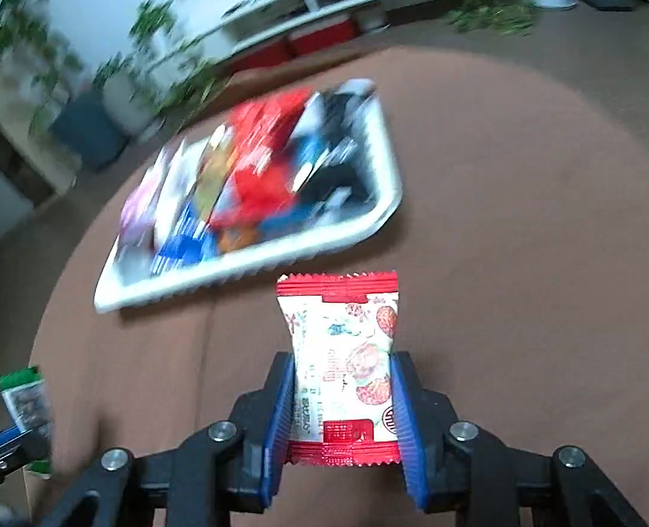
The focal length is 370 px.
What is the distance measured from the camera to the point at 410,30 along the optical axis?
60.81 inches

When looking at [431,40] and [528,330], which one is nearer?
[528,330]

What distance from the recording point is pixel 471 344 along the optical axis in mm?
176

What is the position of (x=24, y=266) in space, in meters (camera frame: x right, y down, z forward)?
(-2.220, 0.012, 2.052)

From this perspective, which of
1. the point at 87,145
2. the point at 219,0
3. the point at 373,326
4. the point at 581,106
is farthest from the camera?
the point at 87,145

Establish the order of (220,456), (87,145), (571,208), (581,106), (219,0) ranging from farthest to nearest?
(87,145) → (219,0) → (581,106) → (571,208) → (220,456)

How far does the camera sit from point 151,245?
296 mm

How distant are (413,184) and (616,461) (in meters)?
0.220

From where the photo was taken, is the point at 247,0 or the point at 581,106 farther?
the point at 247,0

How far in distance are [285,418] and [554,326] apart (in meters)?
0.147

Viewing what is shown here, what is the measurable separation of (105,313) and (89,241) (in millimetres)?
182

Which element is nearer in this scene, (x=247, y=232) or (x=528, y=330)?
(x=528, y=330)

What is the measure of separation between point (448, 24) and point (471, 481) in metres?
1.943

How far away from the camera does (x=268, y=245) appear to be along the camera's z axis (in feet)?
0.779

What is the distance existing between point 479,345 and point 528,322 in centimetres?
2.9

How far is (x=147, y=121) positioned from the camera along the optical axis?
1.965m

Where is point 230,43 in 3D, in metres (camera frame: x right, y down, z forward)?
(-0.506, -1.158, 1.650)

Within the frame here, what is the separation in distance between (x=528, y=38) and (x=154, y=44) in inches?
74.72

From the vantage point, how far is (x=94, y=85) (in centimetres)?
171.4

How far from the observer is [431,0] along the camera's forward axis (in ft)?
4.988

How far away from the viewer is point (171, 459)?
0.071 m

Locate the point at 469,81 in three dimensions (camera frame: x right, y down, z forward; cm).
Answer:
(14.1, -18.1, 31.1)

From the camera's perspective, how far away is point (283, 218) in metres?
0.242
